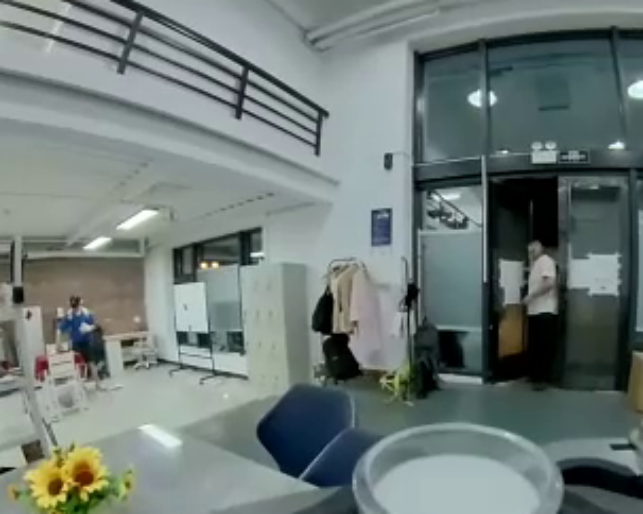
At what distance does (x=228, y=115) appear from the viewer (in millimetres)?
3242

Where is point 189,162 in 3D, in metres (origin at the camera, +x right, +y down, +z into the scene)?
(-1.230, -0.877, 3.165)

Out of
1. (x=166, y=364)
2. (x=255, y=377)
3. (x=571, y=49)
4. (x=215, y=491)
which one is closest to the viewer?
(x=215, y=491)

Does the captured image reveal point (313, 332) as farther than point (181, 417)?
Yes

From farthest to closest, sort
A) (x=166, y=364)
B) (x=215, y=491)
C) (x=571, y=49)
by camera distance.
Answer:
(x=166, y=364)
(x=571, y=49)
(x=215, y=491)

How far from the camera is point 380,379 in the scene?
11.992ft

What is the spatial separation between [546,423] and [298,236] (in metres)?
3.975

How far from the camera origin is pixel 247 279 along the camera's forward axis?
15.731ft

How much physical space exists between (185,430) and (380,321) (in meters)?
2.472

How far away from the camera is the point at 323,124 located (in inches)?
186.91

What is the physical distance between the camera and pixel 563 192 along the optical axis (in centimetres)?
290.1

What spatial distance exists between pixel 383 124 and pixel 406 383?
10.554 feet

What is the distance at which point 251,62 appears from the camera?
3751mm

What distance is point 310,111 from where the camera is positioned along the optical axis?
4.589 metres

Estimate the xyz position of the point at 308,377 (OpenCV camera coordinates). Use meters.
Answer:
(-0.244, 1.651, 4.448)

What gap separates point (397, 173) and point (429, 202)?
543 millimetres

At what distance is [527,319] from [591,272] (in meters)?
0.909

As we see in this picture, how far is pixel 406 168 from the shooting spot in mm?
3959

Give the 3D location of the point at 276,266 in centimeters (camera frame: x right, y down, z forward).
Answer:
(-57.9, 11.8, 443.8)

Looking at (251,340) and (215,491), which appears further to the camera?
(251,340)

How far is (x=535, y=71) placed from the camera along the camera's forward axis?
3.303 metres

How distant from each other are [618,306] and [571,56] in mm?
3224
